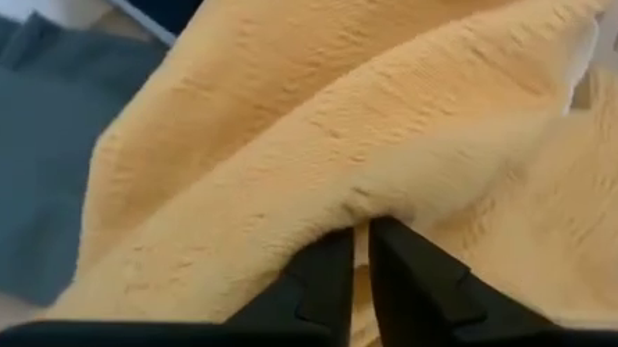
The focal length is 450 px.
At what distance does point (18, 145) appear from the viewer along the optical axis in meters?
0.249

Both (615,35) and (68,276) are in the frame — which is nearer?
(68,276)

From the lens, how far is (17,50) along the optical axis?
0.311 meters

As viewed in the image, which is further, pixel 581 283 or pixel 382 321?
pixel 581 283

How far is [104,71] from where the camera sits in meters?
0.301

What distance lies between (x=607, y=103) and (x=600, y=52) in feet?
0.203

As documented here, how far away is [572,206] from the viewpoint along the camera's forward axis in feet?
0.932

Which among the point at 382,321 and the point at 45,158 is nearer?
the point at 382,321

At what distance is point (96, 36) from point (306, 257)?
0.311 metres

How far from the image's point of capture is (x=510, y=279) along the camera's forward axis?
0.254m

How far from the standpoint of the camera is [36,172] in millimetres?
240

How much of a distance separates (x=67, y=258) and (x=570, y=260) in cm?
27.5

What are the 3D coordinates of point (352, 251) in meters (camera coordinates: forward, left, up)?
(0.083, -0.008, -0.014)

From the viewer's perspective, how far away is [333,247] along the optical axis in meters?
0.084

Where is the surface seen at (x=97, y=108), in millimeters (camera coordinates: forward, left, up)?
(261, 124, 38)

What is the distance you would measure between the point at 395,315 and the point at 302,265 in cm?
2.0

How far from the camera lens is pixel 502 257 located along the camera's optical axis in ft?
0.851
